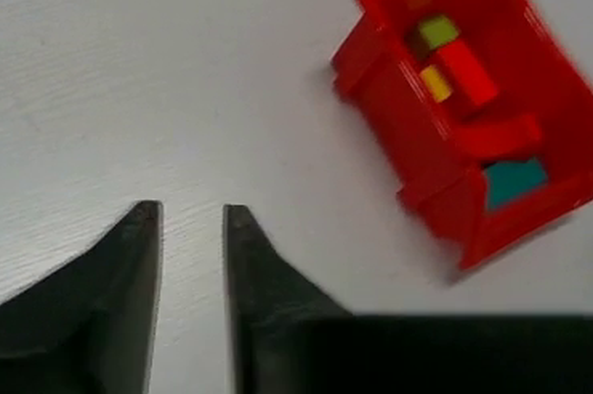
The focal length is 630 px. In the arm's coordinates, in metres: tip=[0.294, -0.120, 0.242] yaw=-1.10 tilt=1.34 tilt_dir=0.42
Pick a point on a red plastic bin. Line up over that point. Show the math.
Red plastic bin: at (547, 116)
Spot straight below the gripper: (119, 349)
Offset right in the image ≈ 0.275 m
Offset up in the image ≈ 0.154 m
Image right, in the arm's axes = (cos(yaw), sin(yaw)) = (cos(-1.10), sin(-1.10)) = (0.454, -0.891)
Image up, in the arm's axes = (-sin(yaw), cos(yaw)) = (0.891, 0.454)
Move = offset right * image right + offset up * image up = 0.275 * (0.454, -0.891) + 0.154 * (0.891, 0.454) = (0.262, -0.175) m
Goal = tip + move = (0.294, -0.120) + (0.262, -0.175) = (0.556, -0.295) m
Length of the move = sqrt(0.262^2 + (-0.175)^2) = 0.315 m
Lined up before moving (within 0.02 m)? 0.315 >= 0.02, so no
